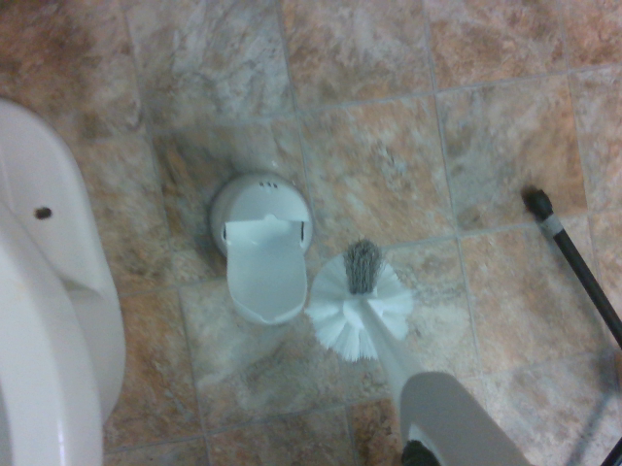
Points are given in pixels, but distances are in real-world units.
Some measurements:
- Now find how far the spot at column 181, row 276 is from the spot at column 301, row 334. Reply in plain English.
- Around 18cm, point to point.
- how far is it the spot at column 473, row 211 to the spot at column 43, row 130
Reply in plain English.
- approx 58cm
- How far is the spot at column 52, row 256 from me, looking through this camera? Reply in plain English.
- Roughly 74cm from the viewpoint.
